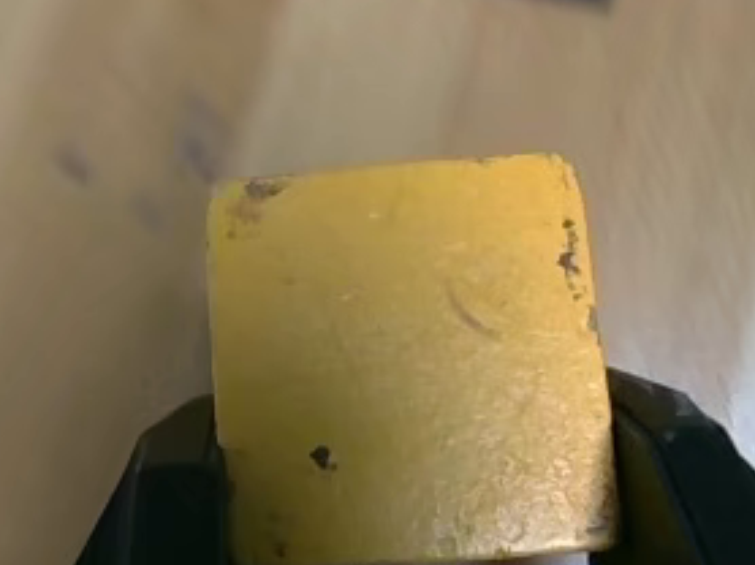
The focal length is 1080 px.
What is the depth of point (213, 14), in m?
0.181
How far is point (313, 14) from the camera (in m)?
0.178
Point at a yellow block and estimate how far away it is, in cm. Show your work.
Location: (408, 359)
Edge pixels: (392, 165), (425, 561)
Apparent size = sqrt((425 - 392)^2 + (561 - 165)^2) = 397 px
Actual size: about 4.1 cm
Distance from the camera = focal length * actual size / apparent size = 1080 * 4.1 / 397 = 11.2 cm
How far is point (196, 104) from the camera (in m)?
0.178
